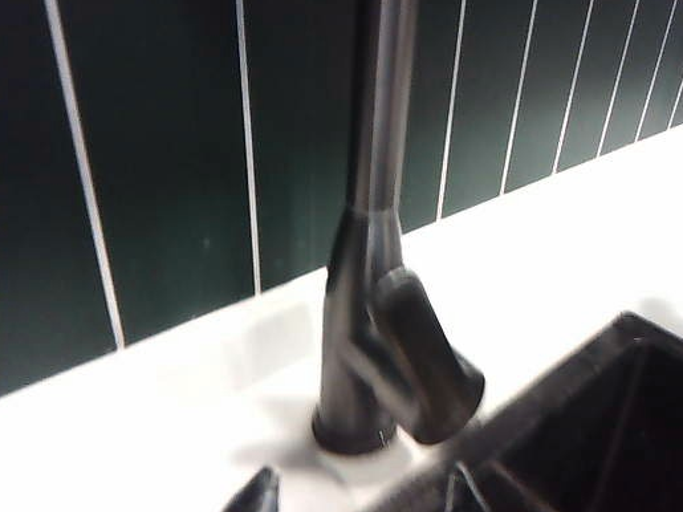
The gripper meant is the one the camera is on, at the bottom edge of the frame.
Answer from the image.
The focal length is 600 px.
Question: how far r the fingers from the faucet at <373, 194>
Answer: ~0.179 m

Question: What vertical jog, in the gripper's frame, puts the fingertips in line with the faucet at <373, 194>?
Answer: down: 0.027 m

